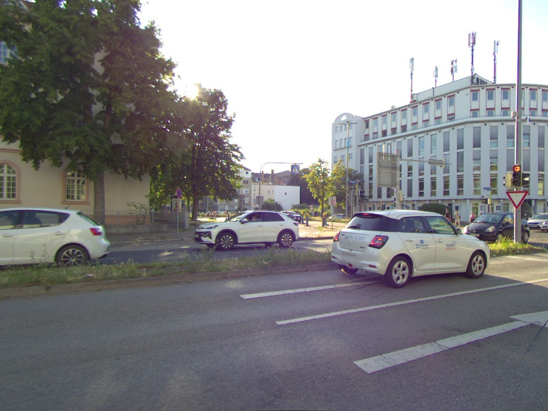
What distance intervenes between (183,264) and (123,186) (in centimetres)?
1850

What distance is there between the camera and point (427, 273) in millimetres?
7526

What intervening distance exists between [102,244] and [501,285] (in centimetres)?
877

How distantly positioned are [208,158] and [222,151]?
2.06m

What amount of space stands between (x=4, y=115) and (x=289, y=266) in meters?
15.6

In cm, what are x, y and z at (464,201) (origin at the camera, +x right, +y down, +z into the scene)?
(3125, -68, 5328)

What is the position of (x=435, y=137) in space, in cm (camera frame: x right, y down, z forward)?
(2793, -1119, 5642)

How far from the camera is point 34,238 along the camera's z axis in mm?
7681

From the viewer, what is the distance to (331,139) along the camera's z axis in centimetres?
7780

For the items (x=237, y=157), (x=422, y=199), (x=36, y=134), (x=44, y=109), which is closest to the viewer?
(x=36, y=134)

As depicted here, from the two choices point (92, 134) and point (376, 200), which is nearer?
point (92, 134)

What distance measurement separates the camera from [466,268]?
7.44 m

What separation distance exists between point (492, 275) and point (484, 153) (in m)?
52.9

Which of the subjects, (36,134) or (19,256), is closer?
(19,256)

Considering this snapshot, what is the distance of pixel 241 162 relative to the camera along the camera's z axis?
44366 millimetres

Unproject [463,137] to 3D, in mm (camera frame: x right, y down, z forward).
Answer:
(30502, -10464, 52321)

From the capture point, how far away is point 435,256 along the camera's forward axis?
6.89 metres

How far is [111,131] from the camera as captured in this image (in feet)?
72.6

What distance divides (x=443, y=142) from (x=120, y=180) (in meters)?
50.9

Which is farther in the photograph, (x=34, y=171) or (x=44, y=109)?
(x=34, y=171)

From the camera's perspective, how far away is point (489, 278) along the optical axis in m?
7.04

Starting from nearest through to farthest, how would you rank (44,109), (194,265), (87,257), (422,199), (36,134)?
1. (194,265)
2. (87,257)
3. (36,134)
4. (44,109)
5. (422,199)

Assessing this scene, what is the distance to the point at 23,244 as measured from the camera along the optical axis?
24.9 feet
